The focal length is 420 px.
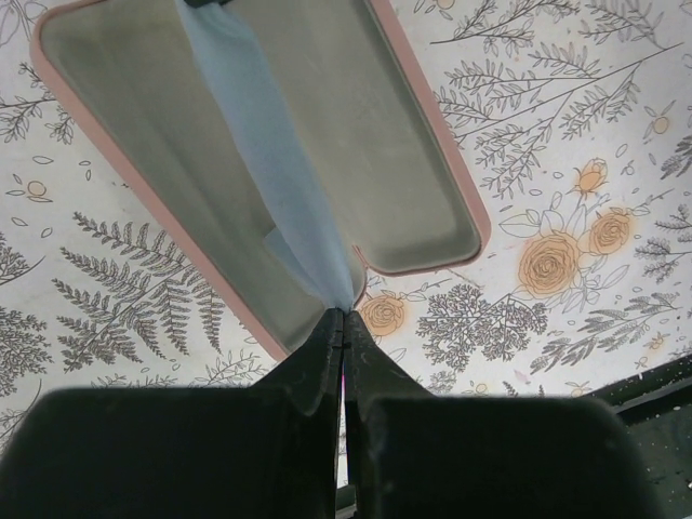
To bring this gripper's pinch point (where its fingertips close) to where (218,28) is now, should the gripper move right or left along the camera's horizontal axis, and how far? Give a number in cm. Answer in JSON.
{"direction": "left", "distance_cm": 4.2}

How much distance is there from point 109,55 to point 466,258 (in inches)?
6.51

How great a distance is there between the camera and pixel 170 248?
216mm

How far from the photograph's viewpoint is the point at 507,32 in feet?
0.679

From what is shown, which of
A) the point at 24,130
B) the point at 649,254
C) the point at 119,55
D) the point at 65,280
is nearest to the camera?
the point at 119,55

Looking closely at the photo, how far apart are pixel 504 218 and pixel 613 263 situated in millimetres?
84

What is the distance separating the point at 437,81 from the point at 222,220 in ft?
0.411

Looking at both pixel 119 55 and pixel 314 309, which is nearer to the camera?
pixel 119 55

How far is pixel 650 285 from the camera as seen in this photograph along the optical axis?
0.272 m

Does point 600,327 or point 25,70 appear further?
point 600,327

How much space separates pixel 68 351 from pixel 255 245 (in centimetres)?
12.8

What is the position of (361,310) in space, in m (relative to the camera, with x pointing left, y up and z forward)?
(-0.008, -0.027, 0.244)

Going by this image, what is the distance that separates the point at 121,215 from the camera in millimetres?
207

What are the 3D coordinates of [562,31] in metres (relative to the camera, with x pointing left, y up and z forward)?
(-0.109, 0.117, 0.211)

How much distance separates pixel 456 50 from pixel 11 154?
215 mm

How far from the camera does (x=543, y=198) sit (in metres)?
0.239

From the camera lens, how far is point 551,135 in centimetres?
22.8

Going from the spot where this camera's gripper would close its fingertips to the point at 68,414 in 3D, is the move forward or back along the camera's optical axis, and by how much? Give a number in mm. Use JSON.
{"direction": "back", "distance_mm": 117}

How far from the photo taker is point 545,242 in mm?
249

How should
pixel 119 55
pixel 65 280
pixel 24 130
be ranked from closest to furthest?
pixel 119 55 → pixel 24 130 → pixel 65 280

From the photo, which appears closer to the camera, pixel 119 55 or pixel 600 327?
pixel 119 55

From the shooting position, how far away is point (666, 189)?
250 mm

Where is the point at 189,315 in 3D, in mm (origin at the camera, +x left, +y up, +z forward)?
(86, -28, 229)

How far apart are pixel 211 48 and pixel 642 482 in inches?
6.33

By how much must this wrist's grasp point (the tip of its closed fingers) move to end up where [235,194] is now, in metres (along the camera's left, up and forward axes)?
(0.049, 0.051, 0.041)

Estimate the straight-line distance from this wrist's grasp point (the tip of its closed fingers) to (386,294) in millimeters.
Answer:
97

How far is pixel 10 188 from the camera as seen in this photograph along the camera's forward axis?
195mm
